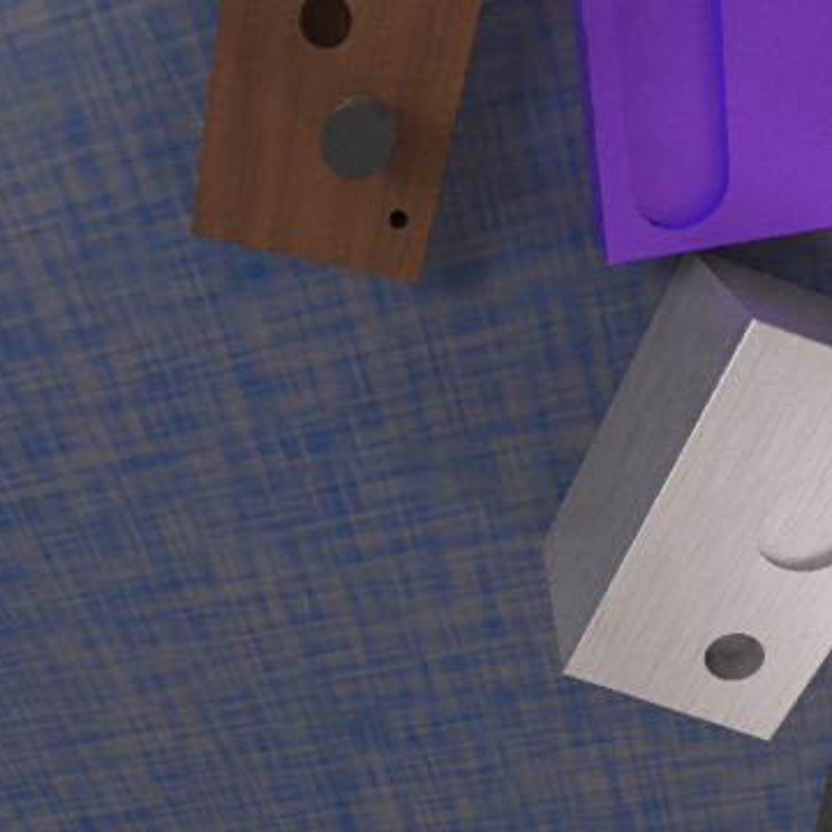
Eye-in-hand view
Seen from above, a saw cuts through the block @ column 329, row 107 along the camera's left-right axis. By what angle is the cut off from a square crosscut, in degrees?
8°
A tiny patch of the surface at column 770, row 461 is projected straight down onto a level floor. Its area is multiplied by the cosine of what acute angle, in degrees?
0°
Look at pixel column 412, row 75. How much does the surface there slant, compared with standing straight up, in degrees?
90°
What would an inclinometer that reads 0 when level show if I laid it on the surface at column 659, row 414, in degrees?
90°
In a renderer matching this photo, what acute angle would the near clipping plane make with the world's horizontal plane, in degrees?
24°
